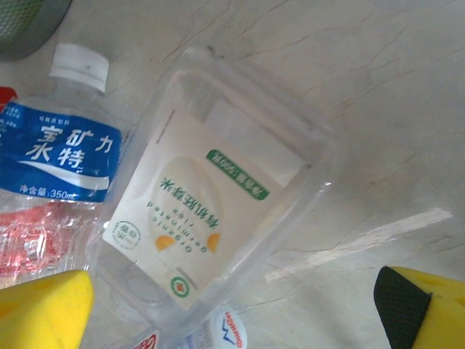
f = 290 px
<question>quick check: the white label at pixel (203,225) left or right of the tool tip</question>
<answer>left</answer>
